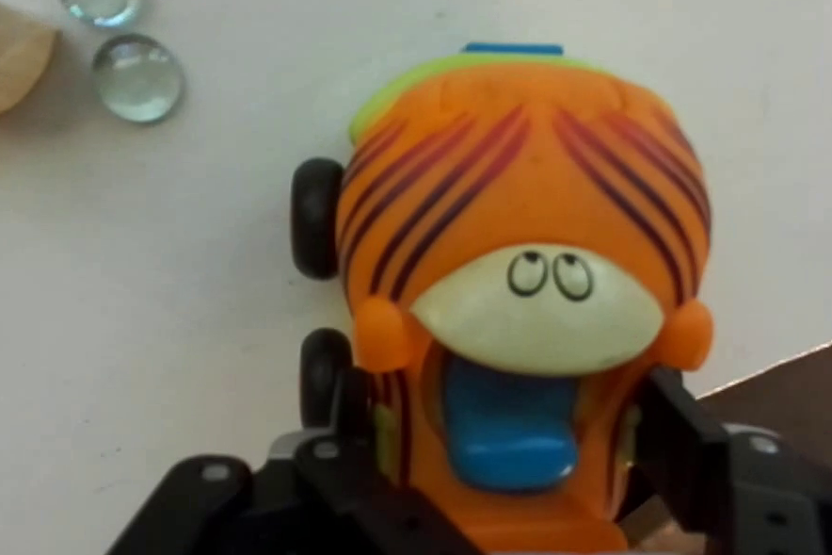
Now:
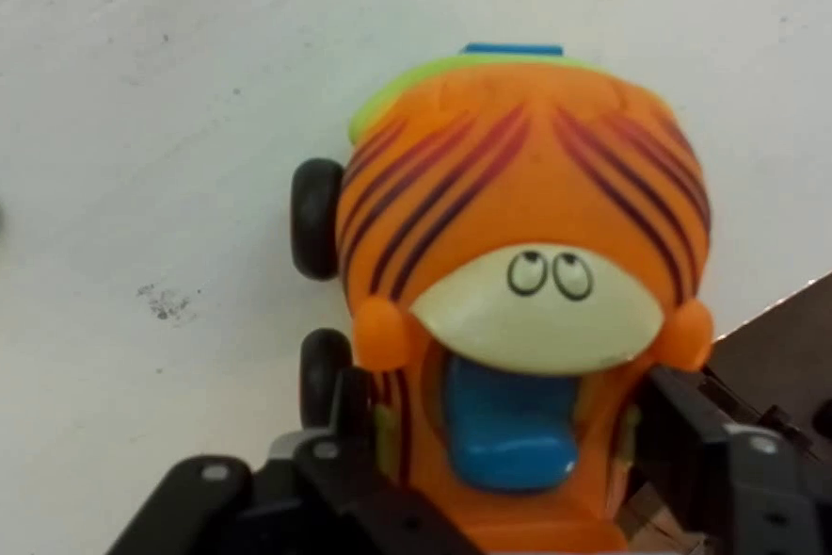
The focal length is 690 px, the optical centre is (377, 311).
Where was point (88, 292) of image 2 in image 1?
[249, 189]
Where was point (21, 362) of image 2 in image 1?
[164, 247]
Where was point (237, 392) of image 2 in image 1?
hidden
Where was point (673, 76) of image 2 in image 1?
out of view
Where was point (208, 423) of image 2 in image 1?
hidden
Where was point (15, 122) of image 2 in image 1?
[227, 0]
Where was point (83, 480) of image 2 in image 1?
[191, 381]
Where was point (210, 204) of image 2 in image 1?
hidden
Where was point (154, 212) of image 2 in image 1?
[333, 120]
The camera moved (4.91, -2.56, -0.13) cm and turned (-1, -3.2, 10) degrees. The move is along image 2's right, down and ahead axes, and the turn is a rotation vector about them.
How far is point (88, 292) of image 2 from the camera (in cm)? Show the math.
In image 1: (249, 189)
Lens distortion: small
Without the rotation = (249, 189) rotated by (1, 3.2, -10) degrees = (268, 198)
Shift in x = 268 - 88 = 180 px
Pixels from centre = 268 - 377 = -109 px
Depth = (focal length × move right - pixels from centre × move ahead) / shift = (690 × 4.91 - (-109) × (-0.13)) / 180 = (3387.9 - 14.17) / 180 = 3373.73 / 180 = 18.7 cm
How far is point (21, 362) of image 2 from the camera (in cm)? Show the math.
In image 1: (164, 247)
Lens distortion: small
Without the rotation = (164, 247) rotated by (1, 3.2, -10) degrees = (196, 270)
Shift in x = 196 - 21 = 175 px
Pixels from centre = 196 - 377 = -181 px
Depth = (focal length × move right - pixels from centre × move ahead) / shift = (690 × 4.91 - (-181) × (-0.13)) / 175 = (3387.9 - 23.53) / 175 = 3364.37 / 175 = 19.2 cm
